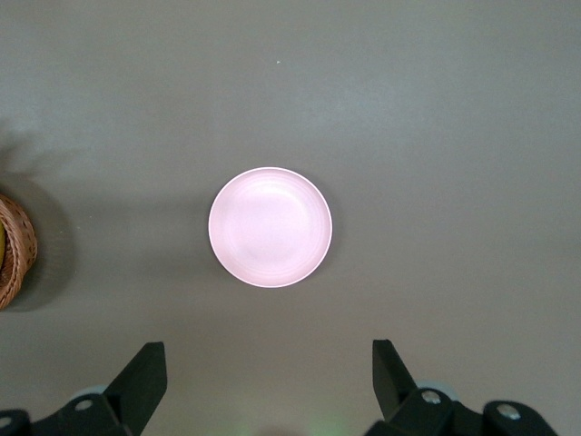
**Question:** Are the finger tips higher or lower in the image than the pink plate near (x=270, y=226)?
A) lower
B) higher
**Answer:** A)

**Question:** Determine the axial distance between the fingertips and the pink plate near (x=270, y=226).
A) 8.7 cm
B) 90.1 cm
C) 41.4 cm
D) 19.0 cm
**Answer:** C)

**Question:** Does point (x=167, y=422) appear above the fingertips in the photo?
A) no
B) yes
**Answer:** A)

